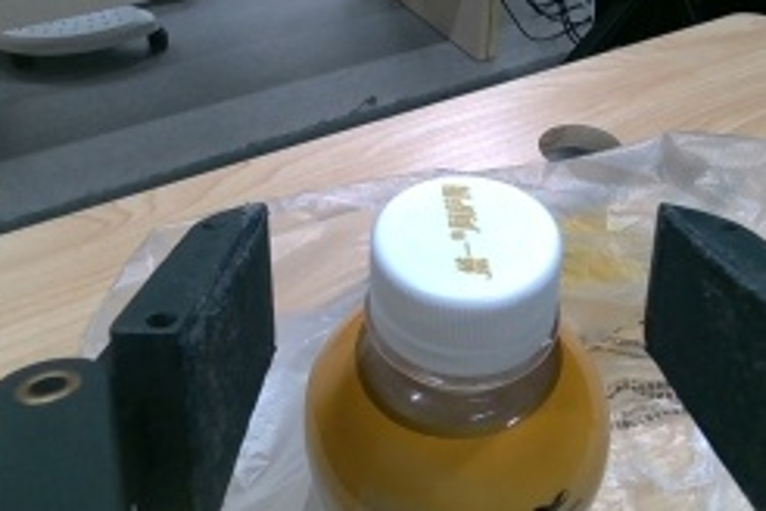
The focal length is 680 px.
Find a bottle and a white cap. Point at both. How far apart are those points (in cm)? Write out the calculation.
Bottle: pixel (456, 394), depth: about 10.5 cm
White cap: pixel (465, 238), depth: about 10.2 cm
Offset in the image plane: about 2.4 cm
Depth offset = 10.5 - 10.2 = 0.3 cm
Total distance = sqrt(offset in the image plane^2 + depth offset^2) = sqrt(2.4^2 + 0.3^2) = 2.4 cm
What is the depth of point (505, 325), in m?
0.096
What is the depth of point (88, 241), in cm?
34.8
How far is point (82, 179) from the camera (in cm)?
135.8
